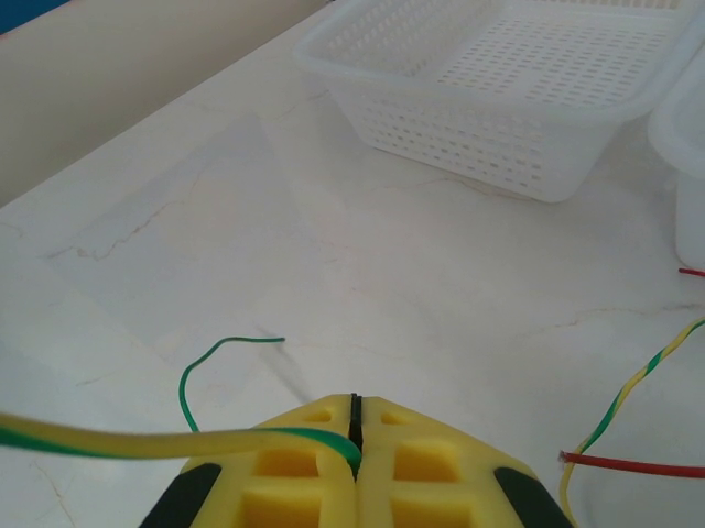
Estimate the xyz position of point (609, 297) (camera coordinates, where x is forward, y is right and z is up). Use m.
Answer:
(0.265, 0.160, -0.021)

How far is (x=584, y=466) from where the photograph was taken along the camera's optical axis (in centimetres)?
21.4

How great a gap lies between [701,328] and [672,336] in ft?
0.05

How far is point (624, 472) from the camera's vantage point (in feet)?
0.68

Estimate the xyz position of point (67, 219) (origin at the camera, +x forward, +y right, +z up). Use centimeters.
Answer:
(45.7, -30.1, 4.8)

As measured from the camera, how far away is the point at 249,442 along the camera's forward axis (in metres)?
0.07

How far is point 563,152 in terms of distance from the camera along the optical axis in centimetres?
25.6

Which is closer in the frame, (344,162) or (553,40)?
(344,162)

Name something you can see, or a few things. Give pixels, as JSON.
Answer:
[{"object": "green-yellow cable", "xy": [132, 443]}]

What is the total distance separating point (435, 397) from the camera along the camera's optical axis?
0.828 ft

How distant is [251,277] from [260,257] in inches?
0.78

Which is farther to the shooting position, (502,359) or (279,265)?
(279,265)

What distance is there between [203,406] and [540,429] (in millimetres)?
205

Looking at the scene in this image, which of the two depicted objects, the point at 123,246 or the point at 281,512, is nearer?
the point at 281,512

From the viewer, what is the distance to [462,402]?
0.25 meters

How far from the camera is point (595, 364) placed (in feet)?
0.80

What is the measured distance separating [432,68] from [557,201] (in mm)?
223

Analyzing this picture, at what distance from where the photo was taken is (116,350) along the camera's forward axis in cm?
32.9
